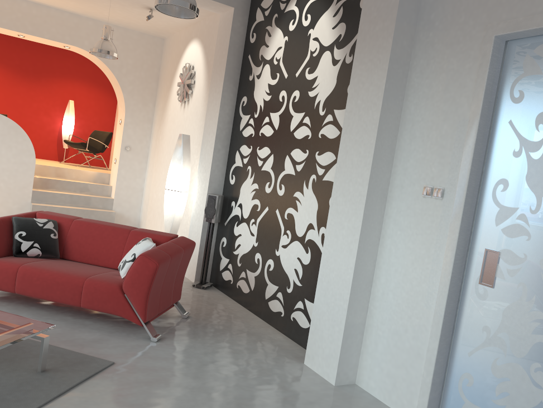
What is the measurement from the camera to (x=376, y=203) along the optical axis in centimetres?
358

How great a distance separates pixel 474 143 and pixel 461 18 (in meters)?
0.86

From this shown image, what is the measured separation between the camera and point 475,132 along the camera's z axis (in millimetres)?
3012

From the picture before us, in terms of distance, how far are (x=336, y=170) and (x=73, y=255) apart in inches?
102

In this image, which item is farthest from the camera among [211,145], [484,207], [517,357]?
[211,145]

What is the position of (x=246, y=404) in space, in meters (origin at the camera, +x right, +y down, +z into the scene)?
(-0.16, 1.26, 3.12)

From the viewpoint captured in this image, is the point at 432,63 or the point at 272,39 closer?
the point at 432,63

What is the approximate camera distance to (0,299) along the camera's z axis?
171 inches

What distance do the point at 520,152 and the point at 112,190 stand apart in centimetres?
731

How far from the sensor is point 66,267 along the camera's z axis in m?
4.24

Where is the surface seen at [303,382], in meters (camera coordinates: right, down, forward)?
(0.23, 1.29, 3.58)

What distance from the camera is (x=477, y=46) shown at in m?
3.09

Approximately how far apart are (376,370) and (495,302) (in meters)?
1.04

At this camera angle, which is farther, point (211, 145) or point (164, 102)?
point (164, 102)

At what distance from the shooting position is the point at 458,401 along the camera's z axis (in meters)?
3.05

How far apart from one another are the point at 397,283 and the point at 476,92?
1.36m

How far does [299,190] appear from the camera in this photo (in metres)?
4.62

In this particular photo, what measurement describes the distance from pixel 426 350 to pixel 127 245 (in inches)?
110

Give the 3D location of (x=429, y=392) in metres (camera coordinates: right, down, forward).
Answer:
(0.99, 1.18, 3.11)

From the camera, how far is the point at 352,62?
13.6 feet

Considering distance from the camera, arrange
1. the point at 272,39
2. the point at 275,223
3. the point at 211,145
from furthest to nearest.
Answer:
the point at 211,145, the point at 272,39, the point at 275,223

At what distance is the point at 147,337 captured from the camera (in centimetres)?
399

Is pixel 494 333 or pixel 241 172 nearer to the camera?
pixel 494 333
